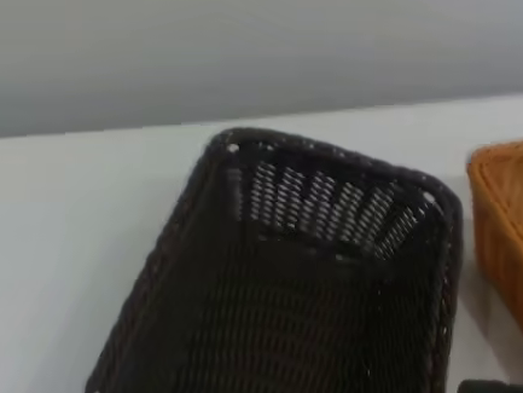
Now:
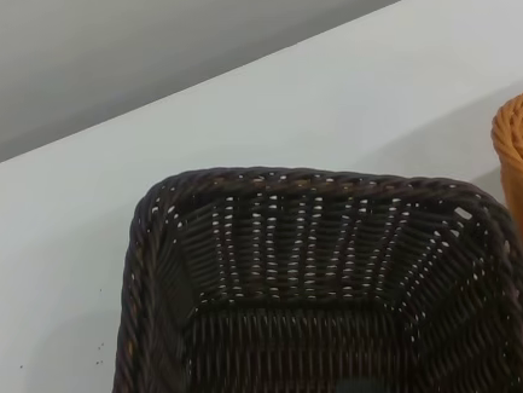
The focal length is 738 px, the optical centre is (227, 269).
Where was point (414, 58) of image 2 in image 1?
[440, 130]
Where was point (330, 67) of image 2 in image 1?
[375, 121]
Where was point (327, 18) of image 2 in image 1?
[386, 98]
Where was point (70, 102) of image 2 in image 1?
[181, 106]
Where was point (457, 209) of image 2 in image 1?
[425, 193]
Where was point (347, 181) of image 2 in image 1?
[353, 158]
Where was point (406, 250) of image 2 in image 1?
[387, 219]
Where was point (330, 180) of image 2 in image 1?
[342, 155]
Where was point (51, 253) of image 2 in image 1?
[143, 184]
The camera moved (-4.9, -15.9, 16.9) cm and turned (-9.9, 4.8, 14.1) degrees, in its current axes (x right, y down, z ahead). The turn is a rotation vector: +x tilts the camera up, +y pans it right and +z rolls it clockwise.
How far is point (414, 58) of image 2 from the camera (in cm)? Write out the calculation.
Same point in image 1: (440, 130)
Lens distortion: small
Without the rotation = (440, 130) rotated by (9.9, -4.8, -14.1) degrees = (327, -46)
Shift in y = -46 - 58 = -104 px
Pixels from centre = -46 - 269 = -315 px
Depth = (focal length · move down - pixels from centre · move ahead) / shift = (738 · (-15.9) - (-315) · 16.9) / (-104) = (-11734.2 - (-5323.5)) / (-104) = -6410.7 / (-104) = 61.6 cm
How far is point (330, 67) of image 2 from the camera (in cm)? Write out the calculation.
Same point in image 1: (375, 121)
Lens distortion: small
Without the rotation = (375, 121) rotated by (9.9, -4.8, -14.1) degrees = (260, -40)
Shift in y = -40 - 67 = -107 px
Pixels from centre = -40 - 269 = -309 px
Depth = (focal length · move down - pixels from centre · move ahead) / shift = (738 · (-15.9) - (-309) · 16.9) / (-107) = (-11734.2 - (-5222.1)) / (-107) = -6512.1 / (-107) = 60.9 cm
